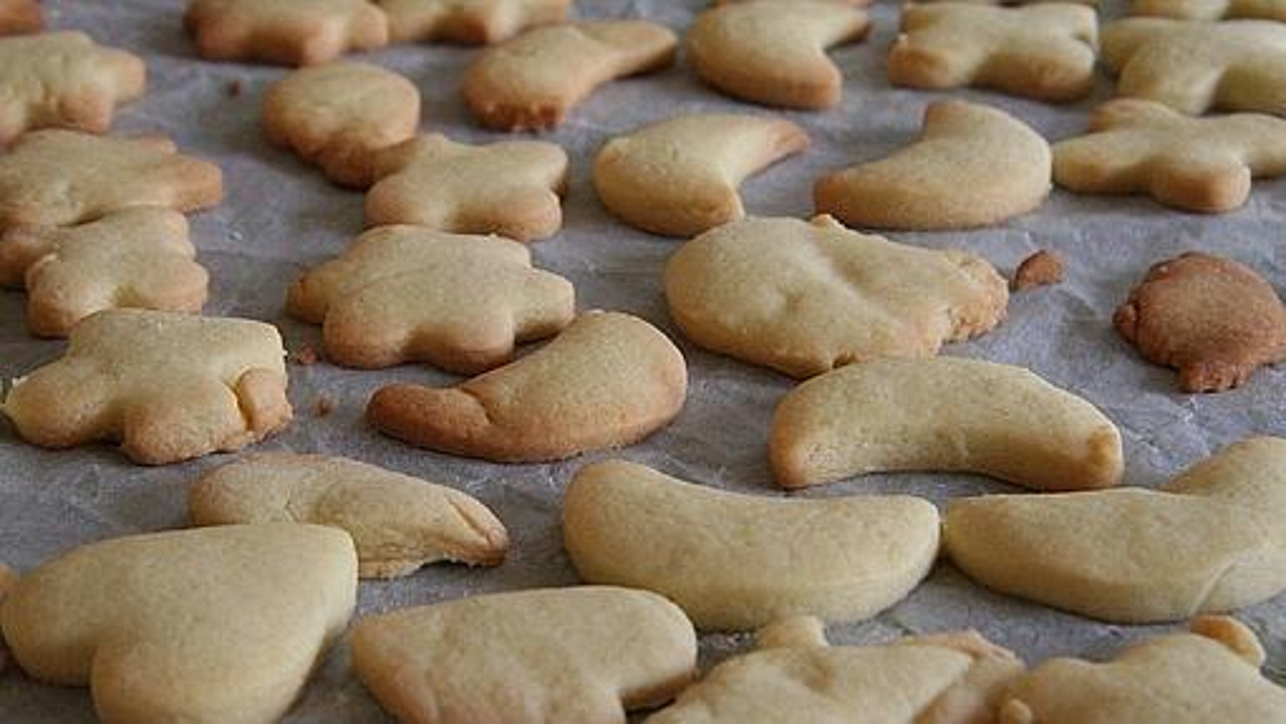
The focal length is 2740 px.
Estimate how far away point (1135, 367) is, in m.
0.453
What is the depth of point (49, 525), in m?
0.413
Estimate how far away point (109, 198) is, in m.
0.484
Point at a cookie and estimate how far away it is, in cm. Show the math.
Location: (745, 546)
Edge pixels: (563, 528), (931, 566)
Size in the image = sqrt((931 - 563)**2 + (566 - 528)**2) = 370 px
Actual size ~ 5.3 cm
Depth = focal length * actual size / size in the image = 2740 * 5.3 / 370 = 39.2 cm
